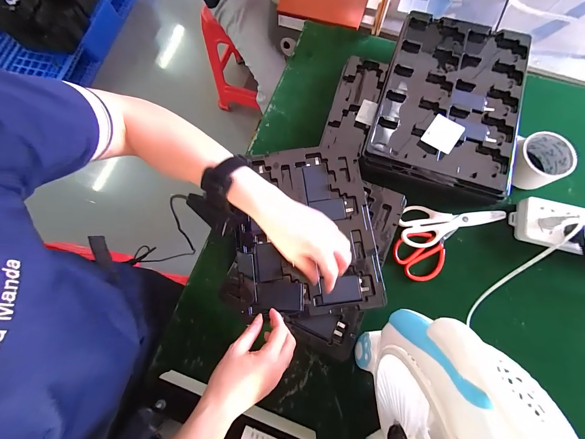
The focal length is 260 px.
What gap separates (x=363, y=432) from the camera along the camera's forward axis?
396mm

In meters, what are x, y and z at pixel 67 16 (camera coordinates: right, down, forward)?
(-1.221, -1.102, 1.422)

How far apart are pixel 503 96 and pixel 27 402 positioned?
70.9cm

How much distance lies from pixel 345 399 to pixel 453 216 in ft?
1.197

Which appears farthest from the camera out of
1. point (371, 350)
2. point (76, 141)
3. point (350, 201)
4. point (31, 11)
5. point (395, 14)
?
point (31, 11)

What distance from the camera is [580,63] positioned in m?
0.669

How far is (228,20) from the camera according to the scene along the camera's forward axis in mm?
883

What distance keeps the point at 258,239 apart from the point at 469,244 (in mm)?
375

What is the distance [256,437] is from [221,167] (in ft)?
1.112

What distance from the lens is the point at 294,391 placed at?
42.5 centimetres

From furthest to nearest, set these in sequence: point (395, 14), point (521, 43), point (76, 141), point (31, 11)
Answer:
point (31, 11)
point (395, 14)
point (521, 43)
point (76, 141)

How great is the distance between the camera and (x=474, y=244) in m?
0.468

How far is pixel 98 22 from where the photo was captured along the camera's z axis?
1510mm

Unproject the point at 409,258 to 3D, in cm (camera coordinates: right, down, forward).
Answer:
(20.6, 6.9, 46.2)

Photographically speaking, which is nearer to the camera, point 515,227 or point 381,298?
point 381,298

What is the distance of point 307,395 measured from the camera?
0.418 m

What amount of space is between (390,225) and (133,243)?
751mm

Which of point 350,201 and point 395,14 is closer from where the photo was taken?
point 350,201

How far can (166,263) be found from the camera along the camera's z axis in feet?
2.672

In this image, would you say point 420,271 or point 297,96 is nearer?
point 420,271

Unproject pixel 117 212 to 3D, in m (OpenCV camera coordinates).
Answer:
(-0.532, -0.020, 0.799)

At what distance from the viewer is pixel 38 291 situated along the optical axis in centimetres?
17.5

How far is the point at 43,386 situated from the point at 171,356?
294 mm
